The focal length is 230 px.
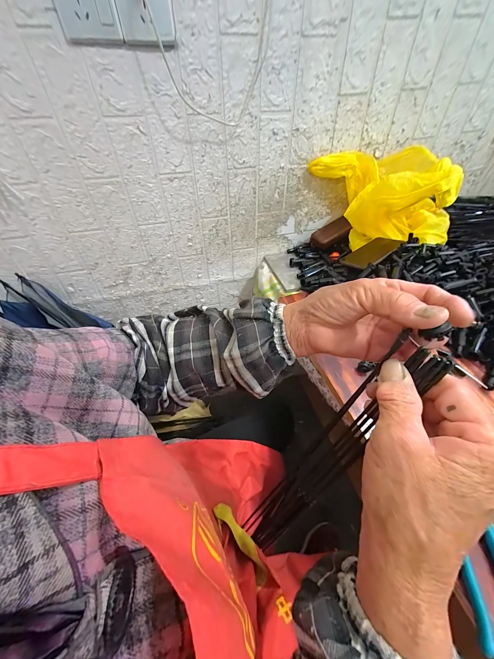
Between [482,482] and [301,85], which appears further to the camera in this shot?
[301,85]

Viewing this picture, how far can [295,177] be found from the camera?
1.978ft

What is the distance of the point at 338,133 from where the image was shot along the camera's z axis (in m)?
0.56

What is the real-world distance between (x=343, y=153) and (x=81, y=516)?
30.42 inches

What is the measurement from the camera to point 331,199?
673mm

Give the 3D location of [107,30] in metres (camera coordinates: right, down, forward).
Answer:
(-0.237, -0.507, 0.396)

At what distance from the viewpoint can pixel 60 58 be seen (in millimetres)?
396

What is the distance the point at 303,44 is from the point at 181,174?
1.078 ft

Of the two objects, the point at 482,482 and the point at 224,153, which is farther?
the point at 224,153

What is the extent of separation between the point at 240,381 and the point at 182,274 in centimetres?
54.7

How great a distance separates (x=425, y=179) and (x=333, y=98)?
0.27 metres

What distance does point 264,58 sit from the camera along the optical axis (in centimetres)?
43.5

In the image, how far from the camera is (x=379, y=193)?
0.50m

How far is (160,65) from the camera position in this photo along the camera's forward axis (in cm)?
43.6

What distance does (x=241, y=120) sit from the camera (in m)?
0.50

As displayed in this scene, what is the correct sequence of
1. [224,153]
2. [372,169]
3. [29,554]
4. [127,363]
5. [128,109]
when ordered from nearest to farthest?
1. [29,554]
2. [127,363]
3. [128,109]
4. [224,153]
5. [372,169]

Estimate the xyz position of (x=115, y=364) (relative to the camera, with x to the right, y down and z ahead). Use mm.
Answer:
(-128, 34, 228)

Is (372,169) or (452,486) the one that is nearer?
(452,486)

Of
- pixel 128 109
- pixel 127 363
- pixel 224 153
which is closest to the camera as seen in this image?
pixel 127 363

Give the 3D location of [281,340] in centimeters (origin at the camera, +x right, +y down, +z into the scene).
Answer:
(3.5, 1.2, 23.8)

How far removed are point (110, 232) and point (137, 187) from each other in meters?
0.13

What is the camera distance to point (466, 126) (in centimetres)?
63.4

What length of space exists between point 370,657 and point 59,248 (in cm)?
79.5
